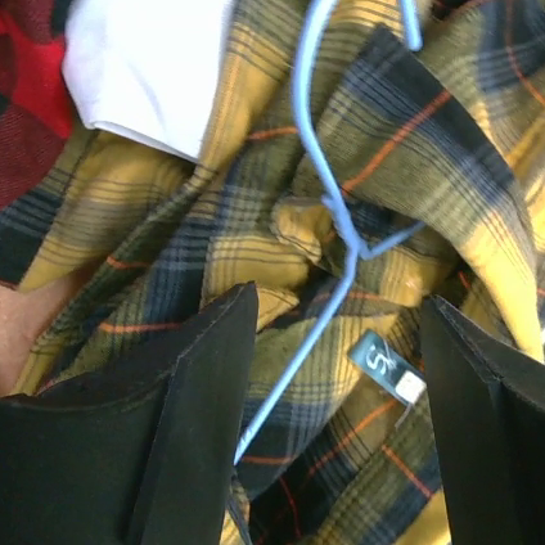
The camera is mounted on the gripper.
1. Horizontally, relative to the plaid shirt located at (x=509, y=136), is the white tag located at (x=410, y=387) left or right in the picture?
left
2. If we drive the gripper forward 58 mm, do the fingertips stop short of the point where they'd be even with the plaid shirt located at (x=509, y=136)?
yes
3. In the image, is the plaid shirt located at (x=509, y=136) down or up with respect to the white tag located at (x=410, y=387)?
up
